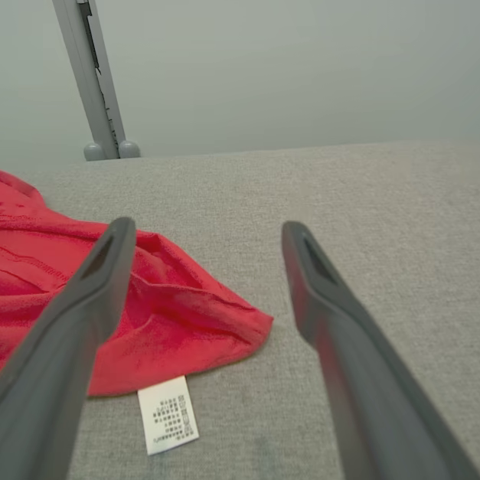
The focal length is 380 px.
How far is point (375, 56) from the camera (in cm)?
60.9
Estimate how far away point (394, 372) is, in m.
0.068
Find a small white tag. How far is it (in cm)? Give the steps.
Pixel: (164, 406)
Edges: (158, 384), (174, 446)
Size in the image = √((174 − 158)² + (446 − 384)²) = 64 px
Actual size ≈ 3.0 cm
Distance from the camera = focal length × actual size ÷ size in the image = 380 × 3.0 ÷ 64 = 17.8 cm
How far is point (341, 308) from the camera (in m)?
0.080
